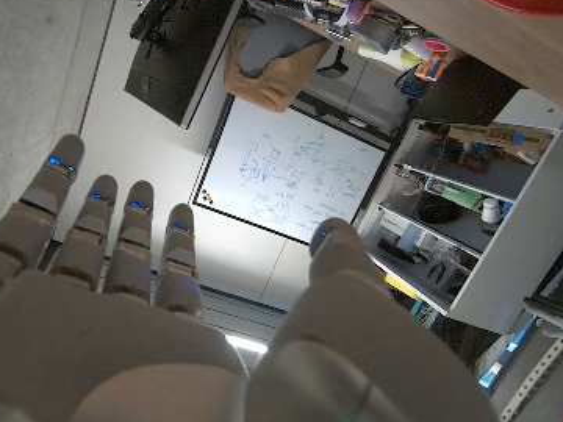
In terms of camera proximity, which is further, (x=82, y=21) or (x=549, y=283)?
(x=549, y=283)

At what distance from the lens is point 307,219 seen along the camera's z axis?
8.584 feet

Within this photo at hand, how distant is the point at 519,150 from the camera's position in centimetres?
213.1

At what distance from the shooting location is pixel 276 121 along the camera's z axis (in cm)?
230.4

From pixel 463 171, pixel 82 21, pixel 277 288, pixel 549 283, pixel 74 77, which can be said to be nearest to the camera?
pixel 82 21

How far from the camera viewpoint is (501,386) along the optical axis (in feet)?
7.456

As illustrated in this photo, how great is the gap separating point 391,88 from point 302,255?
4.251 ft

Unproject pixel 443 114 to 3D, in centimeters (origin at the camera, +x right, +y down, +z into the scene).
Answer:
(45.7, -26.4, 119.5)

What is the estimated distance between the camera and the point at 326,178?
2568 mm

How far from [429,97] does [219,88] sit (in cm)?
145.1

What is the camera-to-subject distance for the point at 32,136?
1.101 meters

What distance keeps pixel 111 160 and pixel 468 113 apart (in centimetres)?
201.3

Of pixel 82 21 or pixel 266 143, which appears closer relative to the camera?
pixel 82 21

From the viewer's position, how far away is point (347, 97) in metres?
2.593

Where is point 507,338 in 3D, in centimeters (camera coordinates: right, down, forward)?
(121.4, 66.7, 233.3)

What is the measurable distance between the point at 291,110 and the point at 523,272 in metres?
1.479

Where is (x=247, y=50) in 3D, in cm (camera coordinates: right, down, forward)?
(-19.8, -81.4, 193.0)

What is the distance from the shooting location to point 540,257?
7.210 ft

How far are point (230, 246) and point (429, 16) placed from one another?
2137mm

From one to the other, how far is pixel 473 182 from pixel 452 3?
1.996m

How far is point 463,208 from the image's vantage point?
2682 millimetres

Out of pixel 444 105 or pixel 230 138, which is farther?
pixel 230 138

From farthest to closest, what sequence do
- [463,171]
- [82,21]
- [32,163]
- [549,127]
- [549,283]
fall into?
[463,171] → [549,283] → [549,127] → [82,21] → [32,163]
